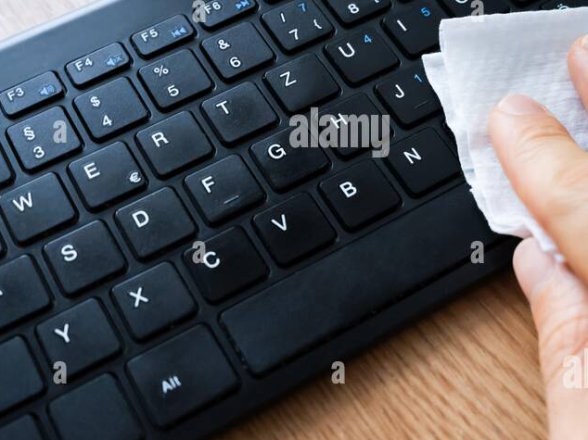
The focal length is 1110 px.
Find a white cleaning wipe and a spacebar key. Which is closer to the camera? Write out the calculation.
White cleaning wipe: at (545, 76), depth ≈ 29.3 cm
Spacebar key: at (356, 281), depth ≈ 26.3 cm
Depths: 26.3 < 29.3
Closer to the camera: spacebar key
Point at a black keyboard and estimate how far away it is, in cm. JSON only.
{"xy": [194, 176], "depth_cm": 27.5}
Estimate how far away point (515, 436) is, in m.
0.253
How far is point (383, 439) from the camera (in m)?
0.253
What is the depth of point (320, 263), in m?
0.264
